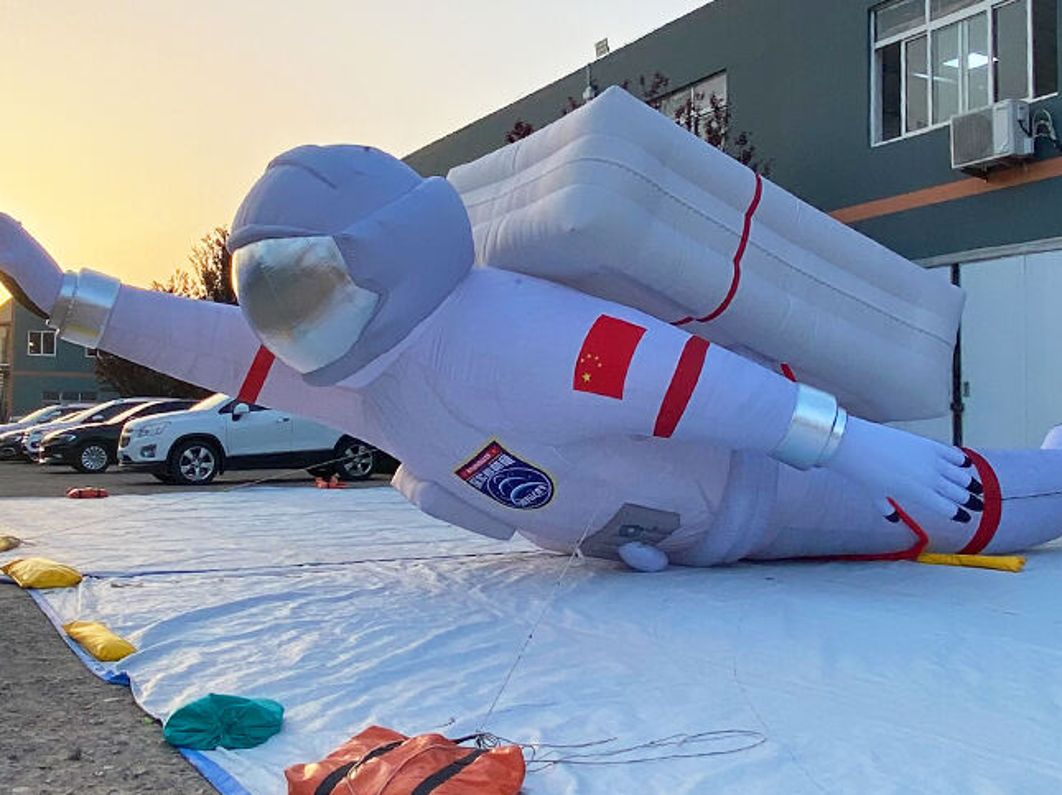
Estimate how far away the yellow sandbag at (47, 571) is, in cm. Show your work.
Opposite edges: (3, 573), (81, 573)
Physical span ≈ 33.5 cm
Span in the image = 81 - 3 = 78 px
Focal length ≈ 1150 px
Depth = focal length · physical span / span in the image = 1150 · 33.5 / 78 = 493.9 cm
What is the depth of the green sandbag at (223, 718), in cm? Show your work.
Opposite edges: (163, 723), (284, 723)
Physical span ≈ 27.2 cm
Span in the image = 284 - 163 = 121 px
Depth = focal length · physical span / span in the image = 1150 · 27.2 / 121 = 258.5 cm
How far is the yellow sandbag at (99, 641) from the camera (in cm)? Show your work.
Opposite edges: (68, 622), (124, 658)
Physical span ≈ 20.9 cm
Span in the image = √((124 - 68)² + (658 - 622)²) = 67 px
Depth = focal length · physical span / span in the image = 1150 · 20.9 / 67 = 358.7 cm
